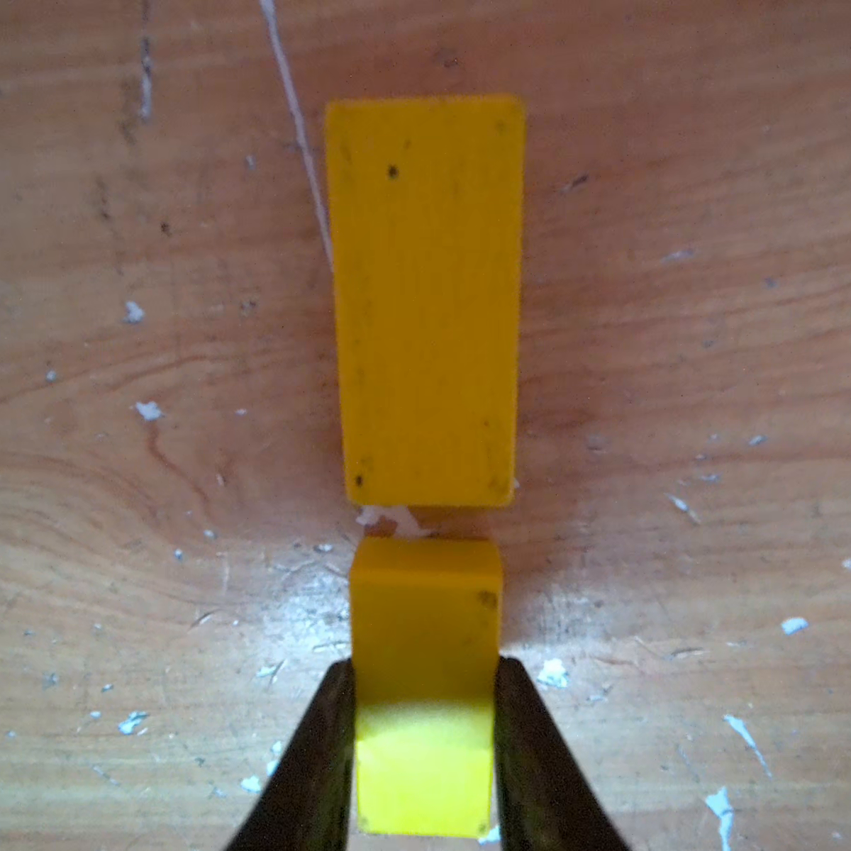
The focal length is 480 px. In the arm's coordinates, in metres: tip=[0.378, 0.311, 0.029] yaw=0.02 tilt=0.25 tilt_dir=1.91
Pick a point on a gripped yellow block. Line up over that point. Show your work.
Gripped yellow block: pixel (425, 597)
Spot straight below the gripper: (431, 687)
Error right in the picture ~ -0.001 m
Error up in the picture ~ 0.023 m
Picture right, in the arm's axes = (cos(yaw), sin(yaw)) = (cos(0.02), sin(0.02)) = (1.000, 0.020)
Picture up, in the arm's axes = (-sin(yaw), cos(yaw)) = (-0.020, 1.000)
Move = error right * picture right + error up * picture up = -0.001 * (1.000, 0.020) + 0.023 * (-0.020, 1.000) = (-0.001, 0.023) m
Goal = tip + move = (0.378, 0.311) + (-0.001, 0.023) = (0.377, 0.334) m
Distance to move = sqrt((-0.001)**2 + 0.023**2) = 0.023 m
Already lined up (within 0.02 m)? 0.023 >= 0.02, so no
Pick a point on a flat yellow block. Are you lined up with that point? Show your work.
Flat yellow block: pixel (429, 303)
Spot straight below the gripper: (431, 687)
Error right in the picture ~ -0.001 m
Error up in the picture ~ 0.070 m
Picture right, in the arm's axes = (cos(yaw), sin(yaw)) = (cos(0.02), sin(0.02)) = (1.000, 0.020)
Picture up, in the arm's axes = (-sin(yaw), cos(yaw)) = (-0.020, 1.000)
Move = error right * picture right + error up * picture up = -0.001 * (1.000, 0.020) + 0.070 * (-0.020, 1.000) = (-0.002, 0.070) m
Goal = tip + move = (0.378, 0.311) + (-0.002, 0.070) = (0.376, 0.381) m
Distance to move = sqrt((-0.002)**2 + 0.070**2) = 0.070 m
Lined up (within 0.02 m)? 0.070 >= 0.02, so no
